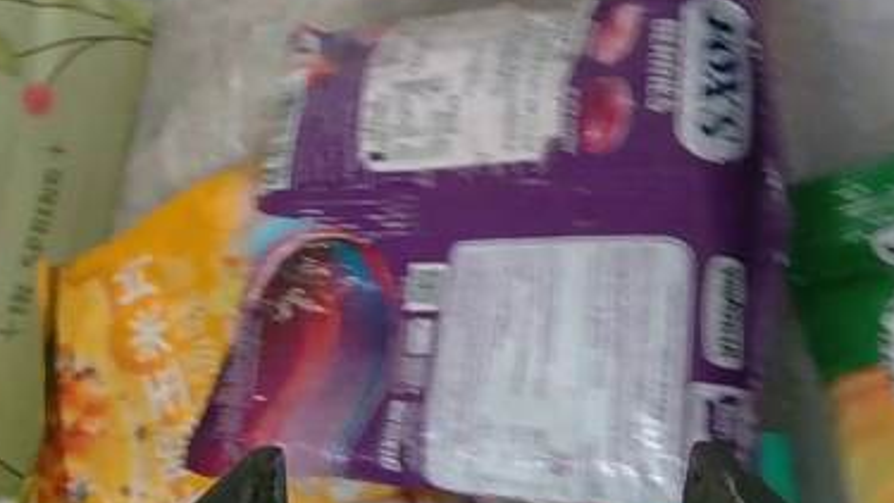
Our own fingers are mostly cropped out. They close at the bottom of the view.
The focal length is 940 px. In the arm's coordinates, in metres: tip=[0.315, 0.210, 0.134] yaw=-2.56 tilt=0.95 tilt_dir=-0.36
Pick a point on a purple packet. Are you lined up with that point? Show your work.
Purple packet: pixel (518, 272)
Spot straight below the gripper: (848, 452)
Error right in the picture ≈ -0.063 m
Error up in the picture ≈ 0.038 m
Picture right, in the arm's axes = (cos(yaw), sin(yaw)) = (cos(-2.56), sin(-2.56)) = (-0.836, -0.549)
Picture up, in the arm's axes = (-sin(yaw), cos(yaw)) = (0.549, -0.836)
Move = error right × picture right + error up × picture up = -0.063 × (-0.836, -0.549) + 0.038 × (0.549, -0.836) = (0.074, 0.003) m
Goal = tip + move = (0.315, 0.210) + (0.074, 0.003) = (0.389, 0.213) m
Length of the move = √(0.074² + 0.003²) = 0.074 m
Lined up (within 0.02 m)? 0.074 ≥ 0.02, so no
